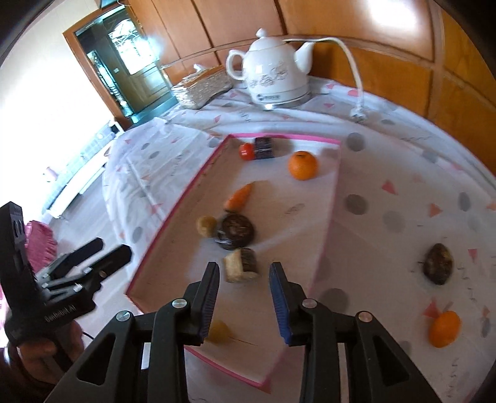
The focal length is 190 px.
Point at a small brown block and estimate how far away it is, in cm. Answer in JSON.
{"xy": [242, 265], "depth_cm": 17.3}
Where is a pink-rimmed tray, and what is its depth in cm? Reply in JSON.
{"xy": [174, 214], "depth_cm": 24.9}
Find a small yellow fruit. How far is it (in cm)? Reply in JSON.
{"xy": [219, 332], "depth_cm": 16.5}
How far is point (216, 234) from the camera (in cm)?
21.3
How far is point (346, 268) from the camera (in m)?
0.174
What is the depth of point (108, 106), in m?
1.735
